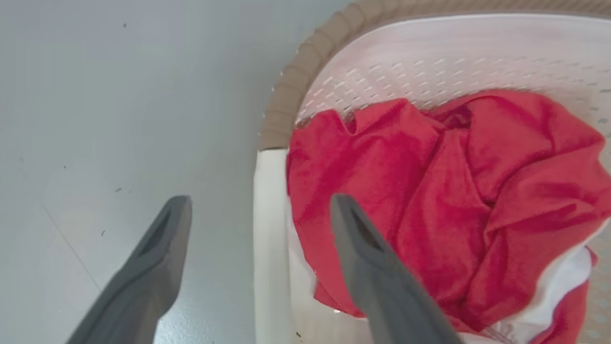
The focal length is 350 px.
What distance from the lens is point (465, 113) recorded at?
228 mm

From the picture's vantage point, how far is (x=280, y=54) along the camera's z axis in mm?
248

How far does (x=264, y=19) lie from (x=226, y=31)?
0.03 m

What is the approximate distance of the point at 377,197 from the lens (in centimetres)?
22.8

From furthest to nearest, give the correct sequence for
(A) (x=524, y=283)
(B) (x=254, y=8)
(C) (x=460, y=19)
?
(B) (x=254, y=8), (A) (x=524, y=283), (C) (x=460, y=19)

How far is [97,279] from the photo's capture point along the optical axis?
22.0 cm

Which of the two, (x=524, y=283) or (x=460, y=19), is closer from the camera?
(x=460, y=19)

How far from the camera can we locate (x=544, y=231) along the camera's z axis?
0.20 metres

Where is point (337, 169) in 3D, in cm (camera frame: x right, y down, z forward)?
(2.0, -0.1, 22.9)

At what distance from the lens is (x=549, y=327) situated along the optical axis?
19.8 cm

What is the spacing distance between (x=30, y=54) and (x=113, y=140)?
7.9 centimetres

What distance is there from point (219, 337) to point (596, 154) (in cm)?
25.4

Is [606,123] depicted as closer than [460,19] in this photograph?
No

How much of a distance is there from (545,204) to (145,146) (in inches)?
9.51

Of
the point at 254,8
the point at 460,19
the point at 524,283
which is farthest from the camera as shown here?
the point at 254,8

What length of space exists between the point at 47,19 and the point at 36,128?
75mm

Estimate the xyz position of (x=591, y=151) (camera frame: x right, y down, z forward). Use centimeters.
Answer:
(15.6, -1.2, 20.1)

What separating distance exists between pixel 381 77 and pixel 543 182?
0.347ft

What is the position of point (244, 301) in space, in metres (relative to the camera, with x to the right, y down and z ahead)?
(-0.043, 0.091, 0.242)

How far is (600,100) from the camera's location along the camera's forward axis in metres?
0.22

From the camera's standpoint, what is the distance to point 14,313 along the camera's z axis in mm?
205

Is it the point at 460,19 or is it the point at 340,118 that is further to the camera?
the point at 340,118

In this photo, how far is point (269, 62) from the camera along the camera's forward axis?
0.25 m
